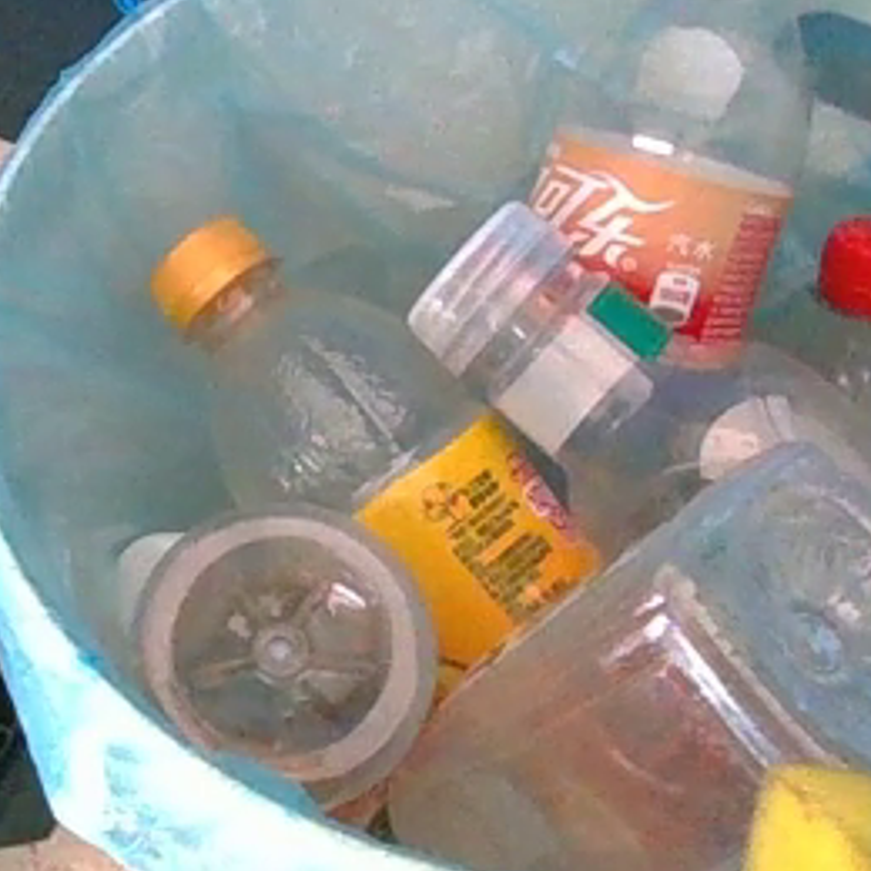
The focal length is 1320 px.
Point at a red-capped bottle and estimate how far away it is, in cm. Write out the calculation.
Pixel: (678, 149)
Endpoints: (603, 44), (809, 114)
Apparent span = √((809 - 603)² + (114 - 44)²) = 218 px
Physical span ≈ 5.5 cm
Depth = focal length × physical span / apparent span = 1320 × 5.5 / 218 = 33.3 cm
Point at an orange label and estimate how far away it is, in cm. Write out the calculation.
Pixel: (678, 232)
Endpoints: (534, 202), (763, 279)
Apparent span = √((763 - 534)² + (279 - 202)²) = 242 px
Physical span ≈ 5.8 cm
Depth = focal length × physical span / apparent span = 1320 × 5.8 / 242 = 31.6 cm
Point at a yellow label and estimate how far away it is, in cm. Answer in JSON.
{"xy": [477, 527], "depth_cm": 29.7}
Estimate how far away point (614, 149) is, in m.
0.32
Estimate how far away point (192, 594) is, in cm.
25.3
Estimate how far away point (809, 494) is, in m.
0.20
